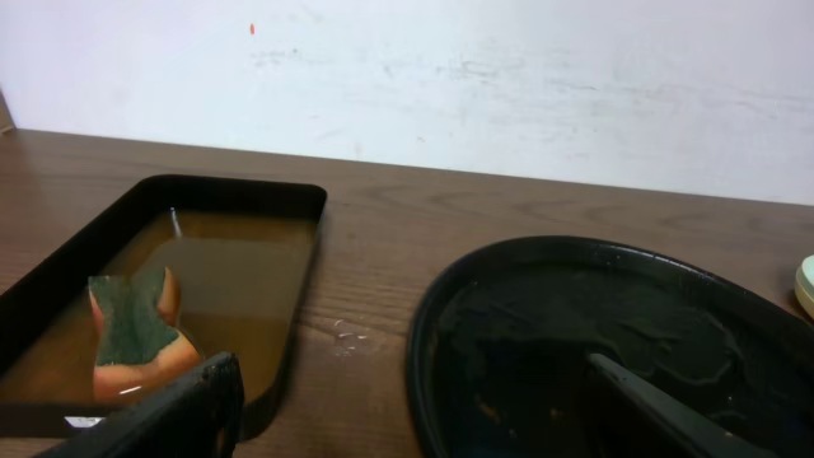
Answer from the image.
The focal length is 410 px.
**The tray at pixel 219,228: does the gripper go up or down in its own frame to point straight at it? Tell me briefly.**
Move down.

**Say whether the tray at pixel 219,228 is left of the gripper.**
Yes

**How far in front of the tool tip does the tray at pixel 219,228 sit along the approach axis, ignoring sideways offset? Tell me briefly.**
0.306 m along the approach axis.

